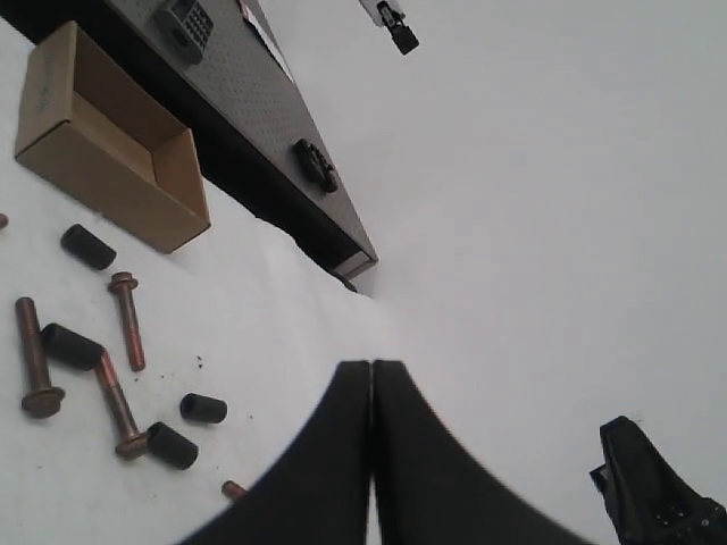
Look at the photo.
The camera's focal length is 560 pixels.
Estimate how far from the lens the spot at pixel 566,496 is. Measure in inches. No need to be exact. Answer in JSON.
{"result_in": 31}
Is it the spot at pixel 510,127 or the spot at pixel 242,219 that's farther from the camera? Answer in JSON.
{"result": "spot at pixel 510,127"}
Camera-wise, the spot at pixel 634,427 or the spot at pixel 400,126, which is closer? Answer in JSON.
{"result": "spot at pixel 634,427"}
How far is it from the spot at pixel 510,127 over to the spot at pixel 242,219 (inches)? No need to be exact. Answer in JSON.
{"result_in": 24}
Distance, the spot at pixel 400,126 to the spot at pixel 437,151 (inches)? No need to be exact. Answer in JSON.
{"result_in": 5}
